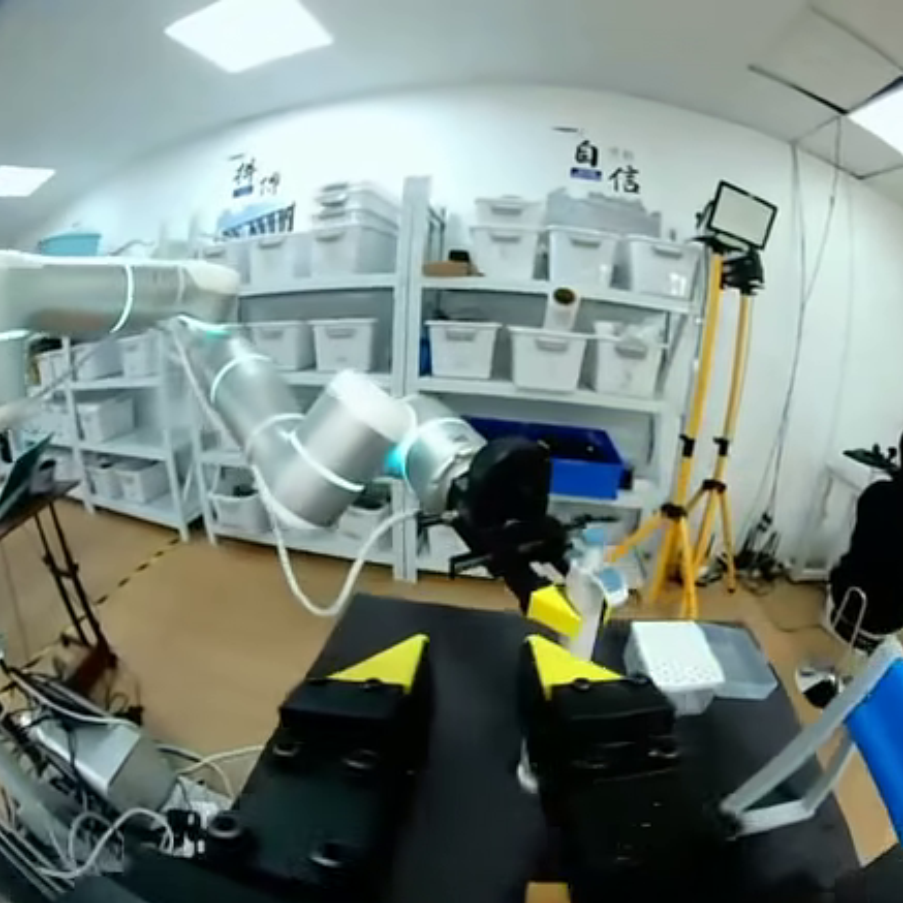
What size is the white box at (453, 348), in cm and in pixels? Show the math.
Physical span ≈ 24.7 cm
Edges: (431, 347), (493, 351)
Apparent span = sqrt((493 - 431)^2 + (351 - 347)^2) = 62 px
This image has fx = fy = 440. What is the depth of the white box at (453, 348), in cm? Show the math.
Distance = focal length * physical span / apparent span = 440 * 24.7 / 62 = 175.3 cm
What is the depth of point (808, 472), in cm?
211.5
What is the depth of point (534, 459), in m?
0.351
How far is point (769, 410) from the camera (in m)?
2.032
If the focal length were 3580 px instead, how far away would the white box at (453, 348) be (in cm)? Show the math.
Distance = focal length * physical span / apparent span = 3580 * 24.7 / 62 = 1426.2 cm
